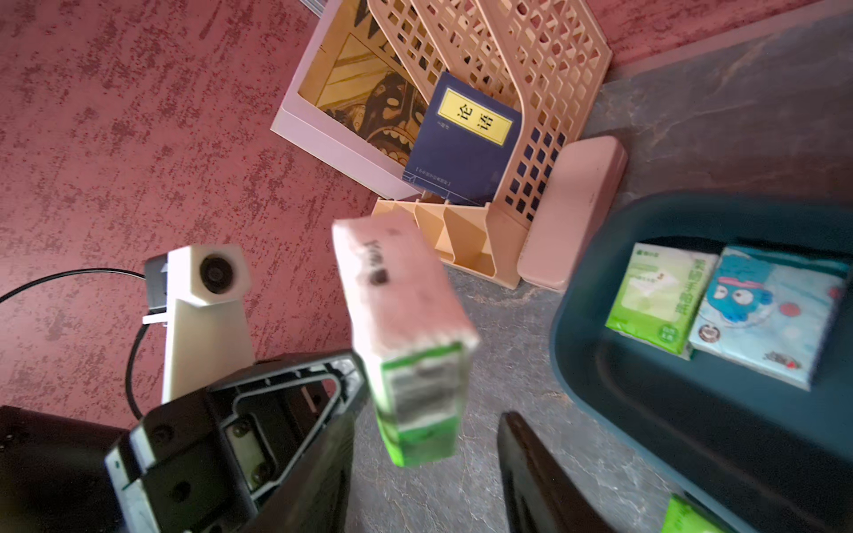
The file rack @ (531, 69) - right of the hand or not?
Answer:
yes
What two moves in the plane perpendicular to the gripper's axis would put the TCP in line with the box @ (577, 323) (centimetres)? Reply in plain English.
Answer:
To line the gripper up with the box @ (577, 323) in its own frame, it should move 13.4 cm to the right and 7.3 cm down.
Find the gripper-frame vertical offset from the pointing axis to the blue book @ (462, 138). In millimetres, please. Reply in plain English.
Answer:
In the tool frame, the vertical correction needed to align with the blue book @ (462, 138) is 48 mm up.
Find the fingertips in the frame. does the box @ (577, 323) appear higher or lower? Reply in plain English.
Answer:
The box @ (577, 323) is higher in the frame.
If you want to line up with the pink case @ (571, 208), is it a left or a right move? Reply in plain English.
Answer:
The pink case @ (571, 208) lies to the gripper's right.
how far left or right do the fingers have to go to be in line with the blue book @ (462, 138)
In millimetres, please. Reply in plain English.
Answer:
The left/right displacement of the blue book @ (462, 138) relative to the tool tip is 50 mm to the right.
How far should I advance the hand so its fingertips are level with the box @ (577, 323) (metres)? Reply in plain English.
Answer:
Counting only the direction the gripper points, the box @ (577, 323) is ahead of the jaw tips by 0.147 m.
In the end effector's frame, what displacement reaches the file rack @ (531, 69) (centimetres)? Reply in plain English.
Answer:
The TCP reaches the file rack @ (531, 69) after a tool-frame translation of 11.8 cm to the right, 11.7 cm up and 31.8 cm forward.
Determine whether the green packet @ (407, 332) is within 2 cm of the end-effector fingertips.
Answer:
no
